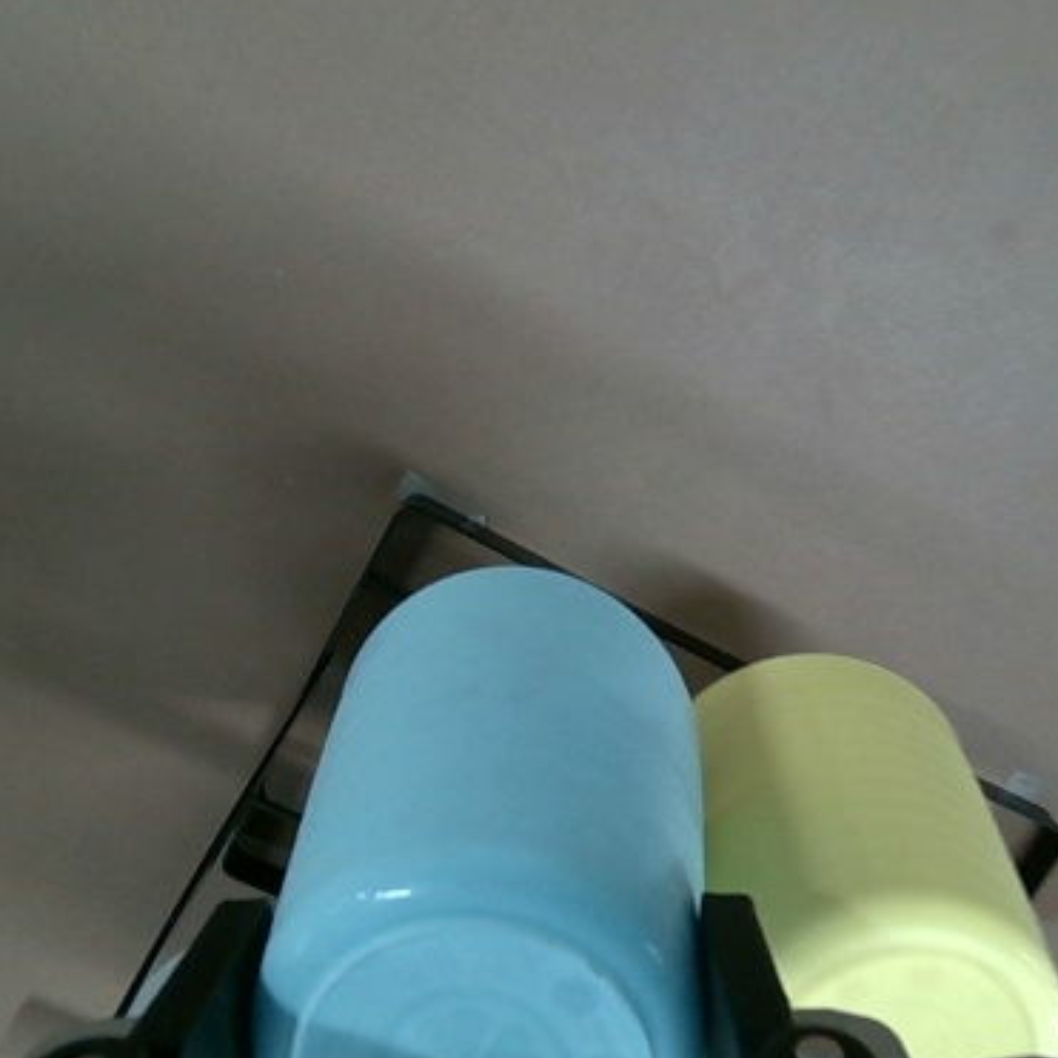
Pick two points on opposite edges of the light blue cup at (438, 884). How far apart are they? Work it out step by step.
True span ~ 5.5 cm
Opposite edges: (286, 884), (700, 884)
Span in the image = 700 - 286 = 414 px
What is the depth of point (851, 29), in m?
0.29
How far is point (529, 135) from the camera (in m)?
0.30
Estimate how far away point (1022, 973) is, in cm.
18.3
